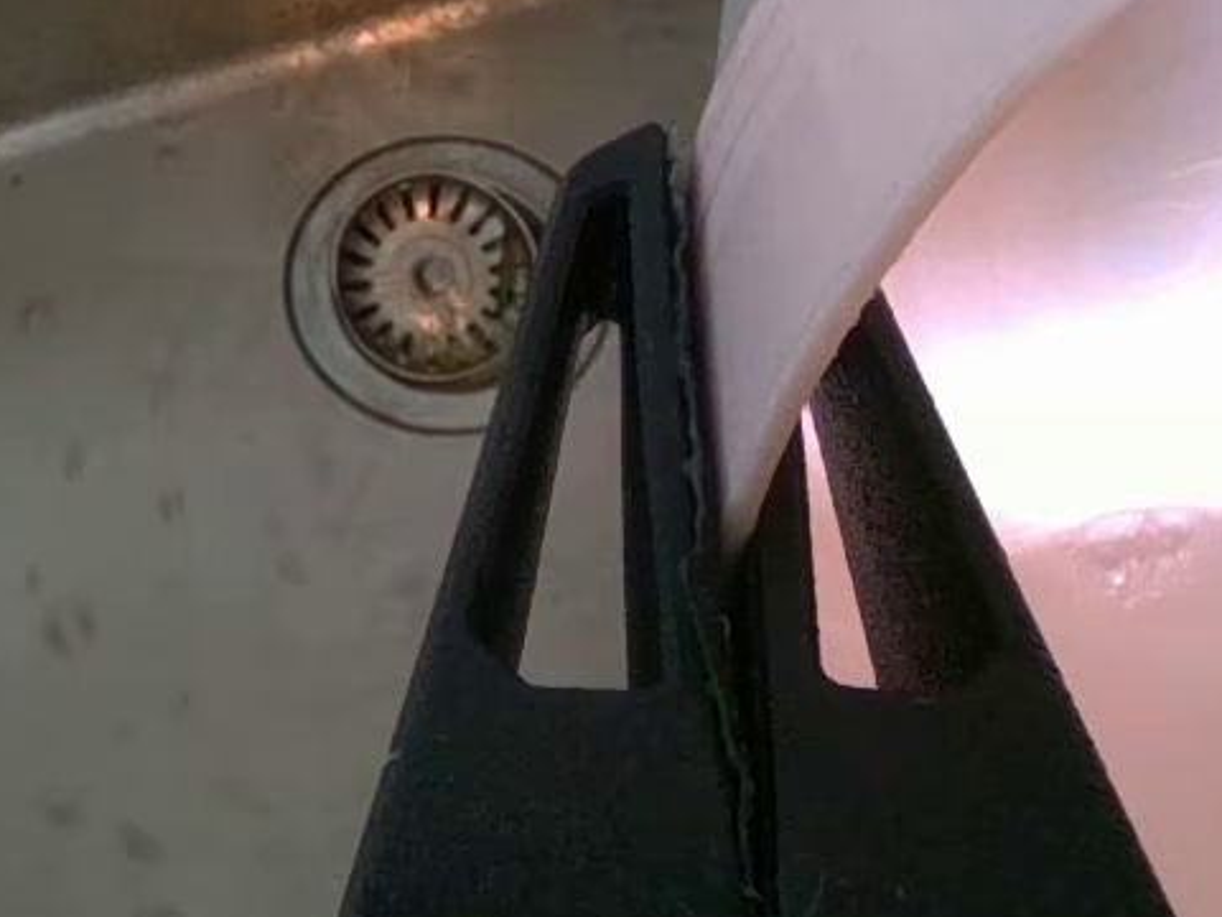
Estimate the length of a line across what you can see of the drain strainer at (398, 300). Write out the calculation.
True size ≈ 10.1 cm
Edge pixels: (363, 408), (453, 139)
Apparent size = √((453 - 363)² + (408 - 139)²) = 284 px
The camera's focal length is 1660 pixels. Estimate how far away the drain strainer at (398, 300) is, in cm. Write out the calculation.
Distance = focal length × true size / apparent size = 1660 × 10.1 / 284 = 59.0 cm
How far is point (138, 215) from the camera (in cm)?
57.3
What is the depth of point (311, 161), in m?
0.586
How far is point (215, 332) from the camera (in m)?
0.569
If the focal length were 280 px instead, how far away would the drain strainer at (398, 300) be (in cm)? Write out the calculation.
Distance = focal length × true size / apparent size = 280 × 10.1 / 284 = 10.0 cm
